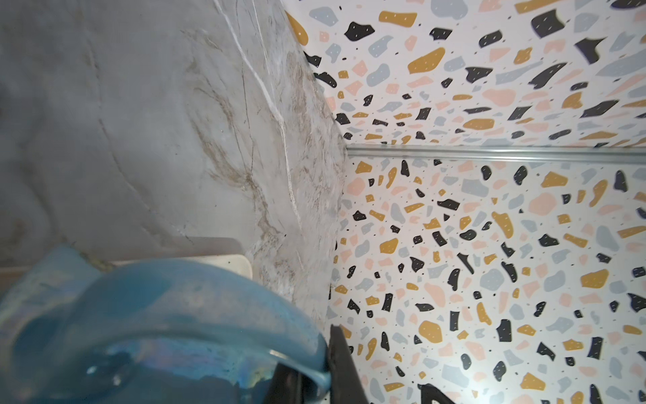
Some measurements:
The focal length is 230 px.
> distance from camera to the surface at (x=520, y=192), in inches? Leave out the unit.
24.9
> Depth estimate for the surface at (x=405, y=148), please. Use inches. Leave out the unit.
27.4
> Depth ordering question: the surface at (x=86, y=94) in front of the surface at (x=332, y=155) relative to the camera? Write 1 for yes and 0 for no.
1
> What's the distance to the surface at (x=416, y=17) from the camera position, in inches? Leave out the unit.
12.2
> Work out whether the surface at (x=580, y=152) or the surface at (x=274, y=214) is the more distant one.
surface at (x=580, y=152)
